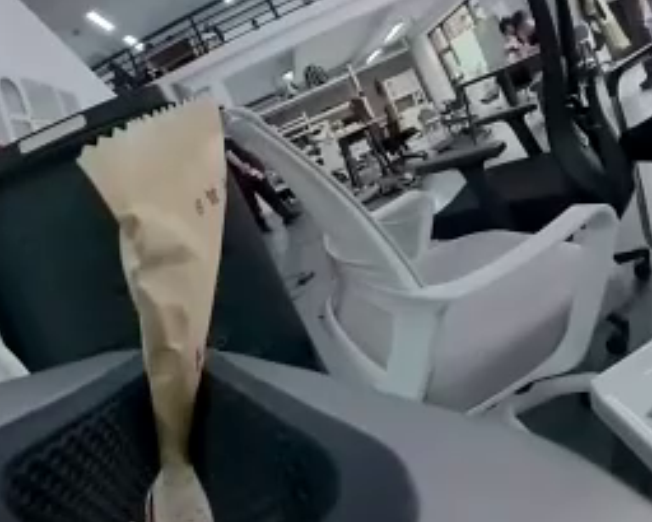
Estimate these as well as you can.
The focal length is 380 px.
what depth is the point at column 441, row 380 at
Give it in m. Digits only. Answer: 0.57
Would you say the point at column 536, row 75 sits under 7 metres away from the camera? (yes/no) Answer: yes
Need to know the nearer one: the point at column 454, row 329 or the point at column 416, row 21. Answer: point at column 454, row 329
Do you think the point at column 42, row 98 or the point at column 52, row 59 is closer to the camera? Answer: point at column 42, row 98
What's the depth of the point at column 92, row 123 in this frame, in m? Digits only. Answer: 0.50
